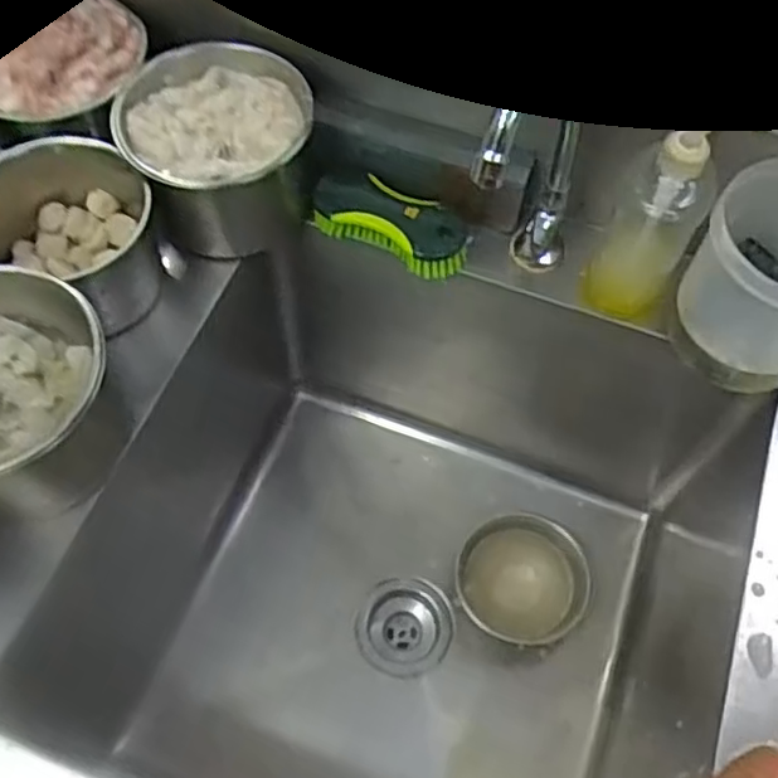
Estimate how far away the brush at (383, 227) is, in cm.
76.5
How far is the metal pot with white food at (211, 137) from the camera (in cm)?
75.7
